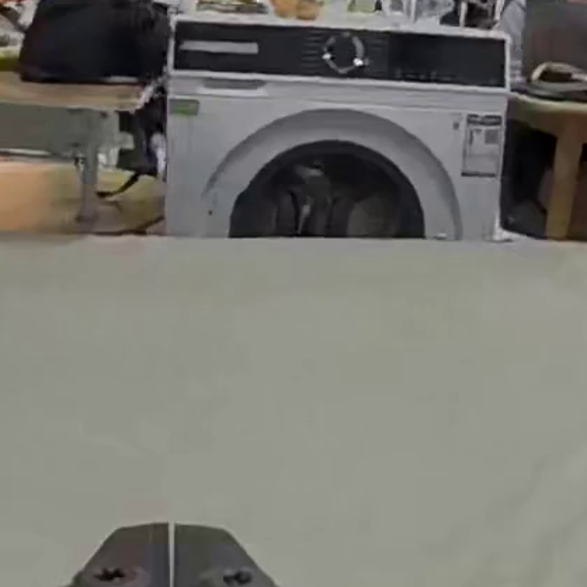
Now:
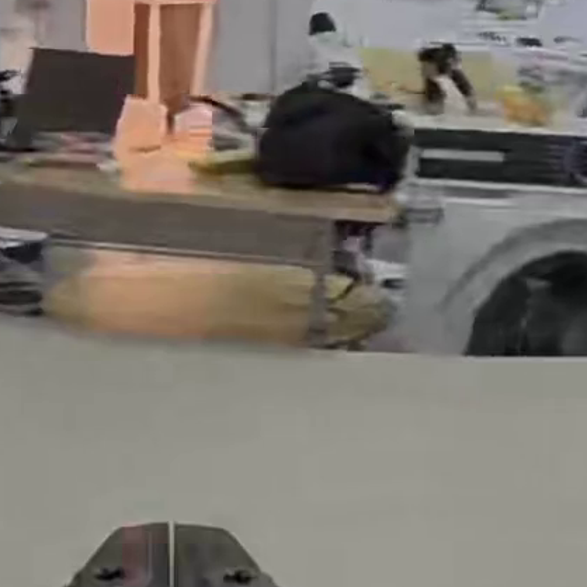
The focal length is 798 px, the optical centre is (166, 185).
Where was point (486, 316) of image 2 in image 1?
[248, 205]
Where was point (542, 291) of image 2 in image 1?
[317, 181]
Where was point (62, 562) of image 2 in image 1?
out of view
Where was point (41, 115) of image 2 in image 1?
out of view
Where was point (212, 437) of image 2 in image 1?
out of view
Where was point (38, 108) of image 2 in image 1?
out of view
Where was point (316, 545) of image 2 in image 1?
out of view
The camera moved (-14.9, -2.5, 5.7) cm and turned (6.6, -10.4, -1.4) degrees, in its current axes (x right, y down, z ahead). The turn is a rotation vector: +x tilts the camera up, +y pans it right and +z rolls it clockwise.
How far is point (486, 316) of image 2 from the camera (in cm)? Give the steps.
Match in image 1: (248, 205)
Lens distortion: too large to triangulate
Depth ≈ 128.8 cm
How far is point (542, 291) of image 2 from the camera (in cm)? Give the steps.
Match in image 1: (317, 181)
Lens distortion: too large to triangulate
Depth ≈ 127.7 cm
